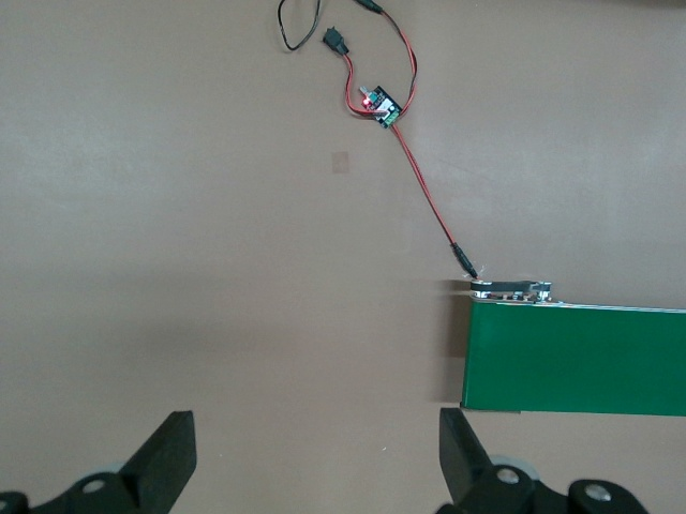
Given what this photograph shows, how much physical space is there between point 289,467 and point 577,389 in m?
0.434

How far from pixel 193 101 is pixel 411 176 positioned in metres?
0.320

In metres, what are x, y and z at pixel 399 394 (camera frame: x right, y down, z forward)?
(0.080, 0.203, 0.631)

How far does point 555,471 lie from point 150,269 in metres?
0.697

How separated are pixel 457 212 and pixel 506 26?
0.872 feet

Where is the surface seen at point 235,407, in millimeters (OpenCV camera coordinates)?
(-167, 220, 623)

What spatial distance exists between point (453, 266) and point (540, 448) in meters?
0.326

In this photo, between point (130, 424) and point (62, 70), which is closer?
point (62, 70)

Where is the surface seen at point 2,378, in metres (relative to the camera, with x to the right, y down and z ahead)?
(-0.501, 0.171, 0.602)

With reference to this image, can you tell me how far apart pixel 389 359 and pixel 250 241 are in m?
0.270

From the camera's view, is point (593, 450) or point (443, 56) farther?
point (593, 450)

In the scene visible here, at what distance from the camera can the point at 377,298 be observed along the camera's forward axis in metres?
0.612

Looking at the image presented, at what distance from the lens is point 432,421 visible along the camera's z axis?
0.638 metres

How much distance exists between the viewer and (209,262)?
23.49 inches

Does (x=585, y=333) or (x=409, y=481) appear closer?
(x=585, y=333)

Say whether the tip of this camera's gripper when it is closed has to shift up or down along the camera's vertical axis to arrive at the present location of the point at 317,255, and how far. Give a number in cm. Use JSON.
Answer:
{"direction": "up", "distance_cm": 7.1}

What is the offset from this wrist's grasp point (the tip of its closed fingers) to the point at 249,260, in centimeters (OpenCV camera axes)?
(-12.9, -6.3, 43.4)

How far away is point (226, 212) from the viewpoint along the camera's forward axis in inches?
23.19

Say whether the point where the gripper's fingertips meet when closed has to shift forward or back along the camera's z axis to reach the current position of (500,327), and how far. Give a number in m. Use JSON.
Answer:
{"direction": "forward", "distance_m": 0.390}

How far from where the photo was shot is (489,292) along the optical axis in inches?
21.75

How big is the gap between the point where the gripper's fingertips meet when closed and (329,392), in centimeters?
48.1

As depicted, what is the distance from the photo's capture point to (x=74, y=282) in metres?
0.591

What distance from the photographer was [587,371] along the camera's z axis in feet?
1.846

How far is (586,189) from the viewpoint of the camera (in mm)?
605

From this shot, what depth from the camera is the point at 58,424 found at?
24.15 inches
